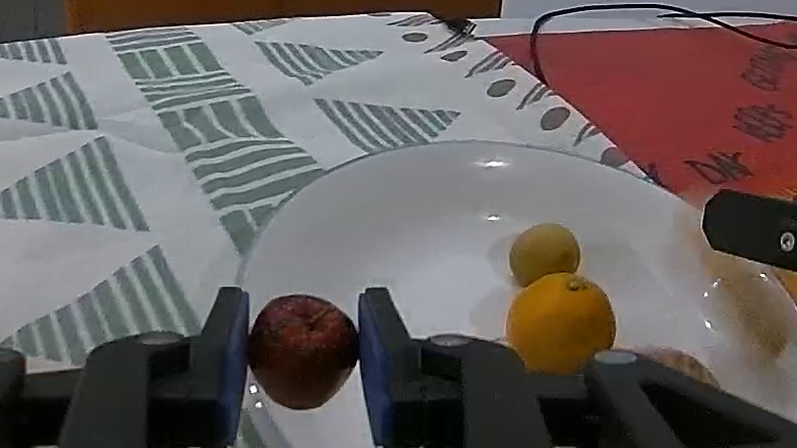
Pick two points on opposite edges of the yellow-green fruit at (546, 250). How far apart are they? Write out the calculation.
Real size ≈ 2.9 cm
Opposite edges: (509, 262), (578, 241)
Size in pixels = √((578 - 509)² + (262 - 241)²) = 72 px
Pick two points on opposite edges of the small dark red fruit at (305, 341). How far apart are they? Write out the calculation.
Real size ≈ 2.0 cm
Opposite edges: (271, 398), (328, 303)
Size in pixels = √((328 - 271)² + (398 - 303)²) = 111 px
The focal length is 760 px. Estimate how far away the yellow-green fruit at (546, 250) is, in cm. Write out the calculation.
Distance from the camera = focal length × real size / size in pixels = 760 × 2.9 / 72 = 30.6 cm
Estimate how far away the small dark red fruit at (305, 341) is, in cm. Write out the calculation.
Distance from the camera = focal length × real size / size in pixels = 760 × 2.0 / 111 = 13.7 cm
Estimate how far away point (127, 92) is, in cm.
40.5
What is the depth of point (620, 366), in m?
0.09
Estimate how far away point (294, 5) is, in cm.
80.2
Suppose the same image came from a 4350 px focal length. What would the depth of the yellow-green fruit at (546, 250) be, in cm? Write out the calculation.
Distance from the camera = focal length × real size / size in pixels = 4350 × 2.9 / 72 = 175.2 cm
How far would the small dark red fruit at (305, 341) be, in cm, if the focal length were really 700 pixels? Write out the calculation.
Distance from the camera = focal length × real size / size in pixels = 700 × 2.0 / 111 = 12.6 cm
